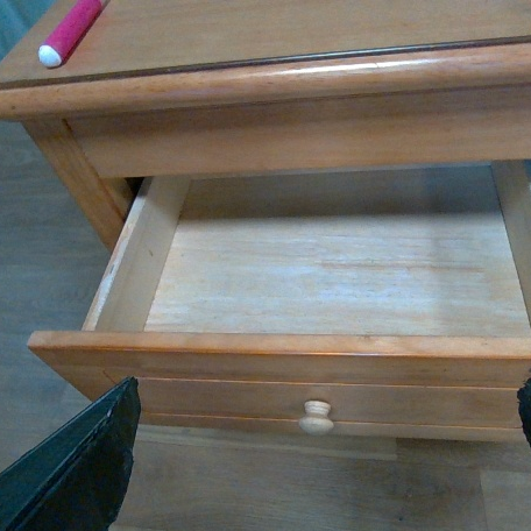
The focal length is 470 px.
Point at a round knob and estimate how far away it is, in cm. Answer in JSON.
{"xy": [317, 424], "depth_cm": 31.1}
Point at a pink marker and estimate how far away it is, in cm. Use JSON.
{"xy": [61, 43], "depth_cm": 33.0}
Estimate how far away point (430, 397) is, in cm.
29.3
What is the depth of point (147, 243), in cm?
42.9
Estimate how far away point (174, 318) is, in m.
0.426
